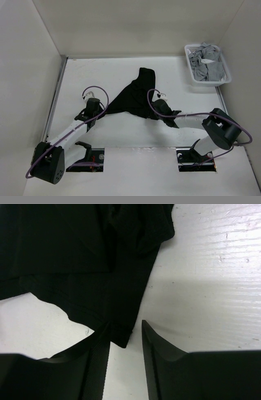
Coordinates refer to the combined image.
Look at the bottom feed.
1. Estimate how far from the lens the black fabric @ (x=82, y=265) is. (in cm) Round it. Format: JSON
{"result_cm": 16}
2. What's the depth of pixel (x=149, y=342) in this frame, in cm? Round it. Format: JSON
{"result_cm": 9}
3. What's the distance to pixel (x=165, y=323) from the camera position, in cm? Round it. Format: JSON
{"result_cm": 14}
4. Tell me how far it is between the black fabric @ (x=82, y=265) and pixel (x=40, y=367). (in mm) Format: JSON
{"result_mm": 133}
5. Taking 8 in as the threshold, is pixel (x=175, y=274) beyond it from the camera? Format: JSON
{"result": false}
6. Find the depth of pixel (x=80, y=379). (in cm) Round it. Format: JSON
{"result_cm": 6}
